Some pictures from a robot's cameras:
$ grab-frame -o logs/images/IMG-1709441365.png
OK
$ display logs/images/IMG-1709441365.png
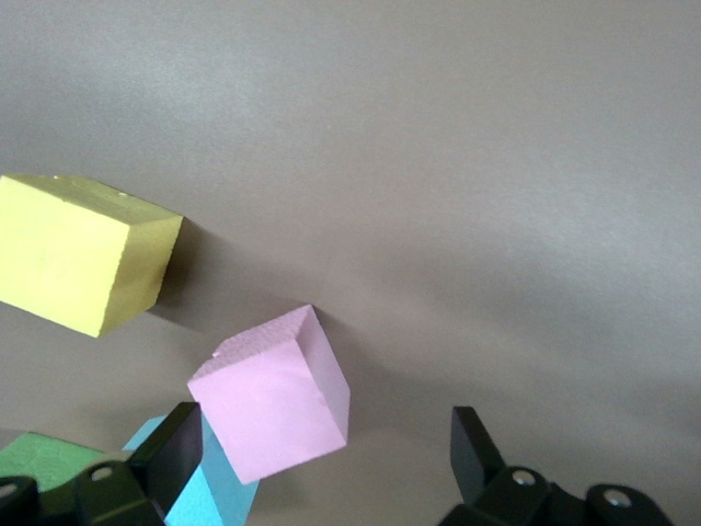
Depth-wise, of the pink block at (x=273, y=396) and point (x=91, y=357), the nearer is the pink block at (x=273, y=396).
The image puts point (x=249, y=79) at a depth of 0.234 m.
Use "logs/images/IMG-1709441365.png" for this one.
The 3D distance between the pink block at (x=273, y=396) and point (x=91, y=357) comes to 0.143 m.
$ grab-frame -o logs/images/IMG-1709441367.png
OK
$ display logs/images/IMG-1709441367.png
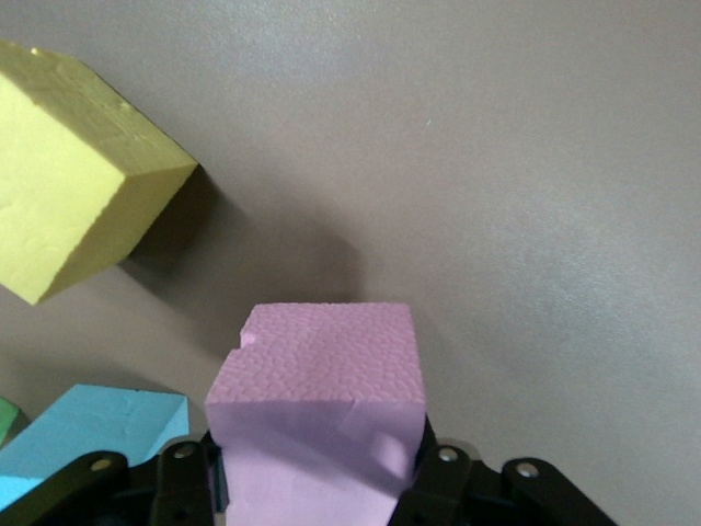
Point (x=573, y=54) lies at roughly 0.166 m from the camera.
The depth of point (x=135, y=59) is 0.172 m.
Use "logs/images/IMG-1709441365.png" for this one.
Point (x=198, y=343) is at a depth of 0.265 m.
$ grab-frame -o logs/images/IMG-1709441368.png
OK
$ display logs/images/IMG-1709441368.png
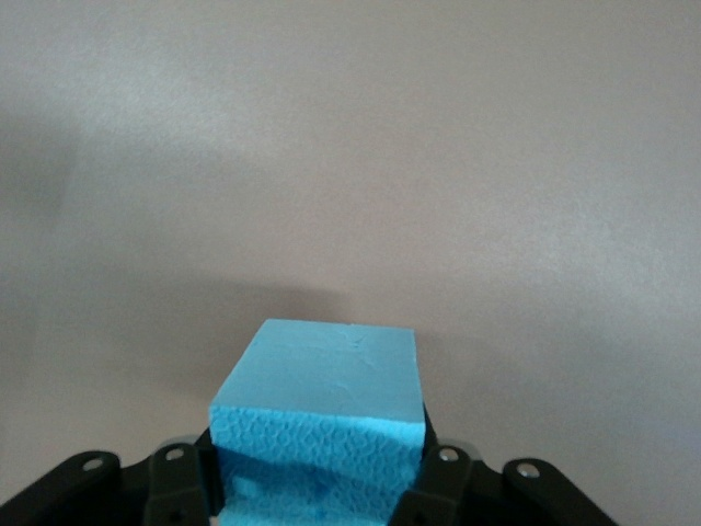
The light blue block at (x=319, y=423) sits 0.112 m from the camera.
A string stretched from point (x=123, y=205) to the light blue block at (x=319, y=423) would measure 0.179 m.
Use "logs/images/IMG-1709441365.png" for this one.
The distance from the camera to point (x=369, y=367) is 0.266 m.
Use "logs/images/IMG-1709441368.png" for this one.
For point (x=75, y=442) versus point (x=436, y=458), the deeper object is point (x=75, y=442).
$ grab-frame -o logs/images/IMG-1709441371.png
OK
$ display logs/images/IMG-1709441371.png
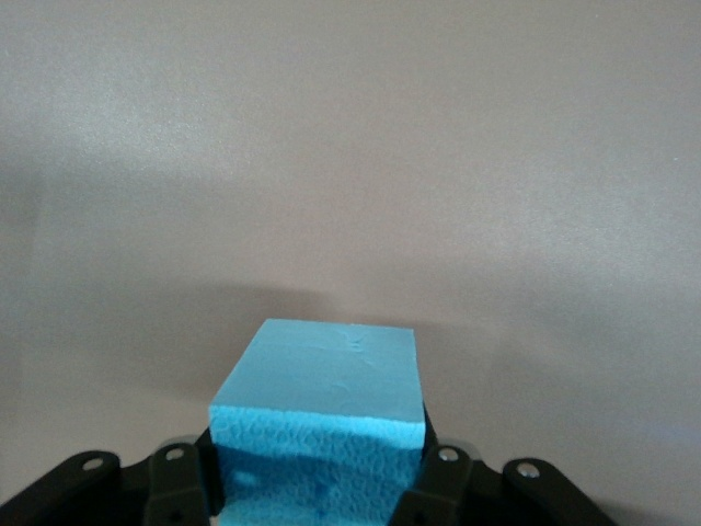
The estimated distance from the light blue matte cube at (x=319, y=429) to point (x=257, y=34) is 0.206 m.
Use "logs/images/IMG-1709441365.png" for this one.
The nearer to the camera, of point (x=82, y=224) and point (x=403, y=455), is point (x=82, y=224).
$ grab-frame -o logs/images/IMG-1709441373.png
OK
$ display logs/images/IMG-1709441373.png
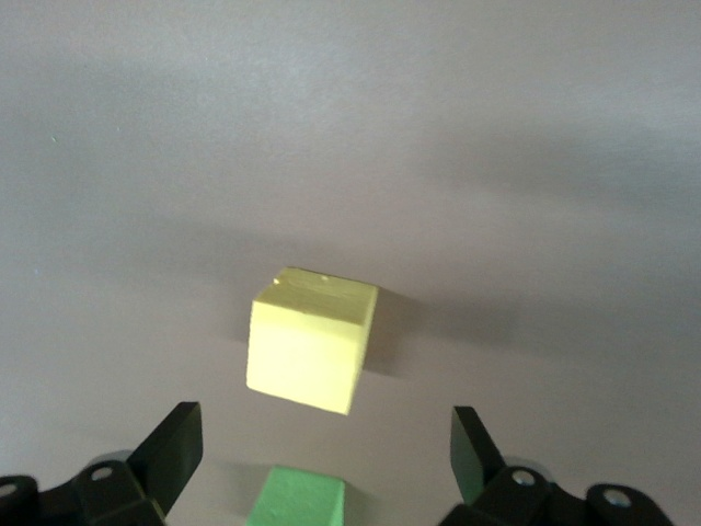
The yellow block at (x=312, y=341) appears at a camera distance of 0.235 m.
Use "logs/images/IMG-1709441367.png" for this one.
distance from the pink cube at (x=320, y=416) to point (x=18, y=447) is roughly 0.151 m
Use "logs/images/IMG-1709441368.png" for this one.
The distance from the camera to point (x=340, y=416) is 0.112 m.
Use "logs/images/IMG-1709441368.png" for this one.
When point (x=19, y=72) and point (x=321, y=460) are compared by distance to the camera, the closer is point (x=321, y=460).
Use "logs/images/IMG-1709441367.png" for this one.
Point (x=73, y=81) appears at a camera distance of 0.153 m.
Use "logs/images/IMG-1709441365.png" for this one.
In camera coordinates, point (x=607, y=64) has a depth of 0.228 m.
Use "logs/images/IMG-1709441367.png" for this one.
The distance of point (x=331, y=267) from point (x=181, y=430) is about 0.117 m.
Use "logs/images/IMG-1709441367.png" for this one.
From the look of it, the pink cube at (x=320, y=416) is 0.115 m from the camera.
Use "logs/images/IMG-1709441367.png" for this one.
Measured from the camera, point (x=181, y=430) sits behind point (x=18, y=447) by 0.039 m.
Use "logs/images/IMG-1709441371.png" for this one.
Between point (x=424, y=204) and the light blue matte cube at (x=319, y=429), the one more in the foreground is the light blue matte cube at (x=319, y=429).
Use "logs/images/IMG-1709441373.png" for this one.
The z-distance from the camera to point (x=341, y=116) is 0.250 m.
